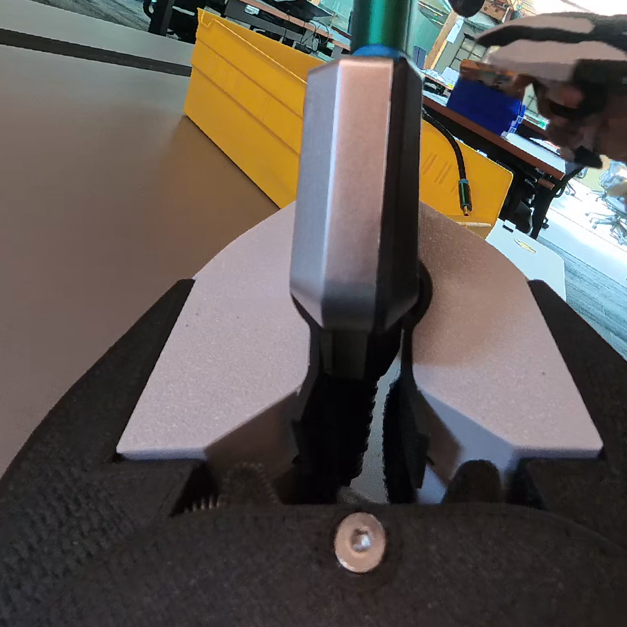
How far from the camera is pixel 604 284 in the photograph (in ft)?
11.549

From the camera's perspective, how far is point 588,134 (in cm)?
31.8

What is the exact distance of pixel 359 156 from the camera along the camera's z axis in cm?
6.3

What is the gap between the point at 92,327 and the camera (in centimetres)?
20.2

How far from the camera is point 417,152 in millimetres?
69

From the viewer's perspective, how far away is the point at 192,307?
0.092 m

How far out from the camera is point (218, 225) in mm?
307

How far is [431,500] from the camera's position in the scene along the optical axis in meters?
0.113
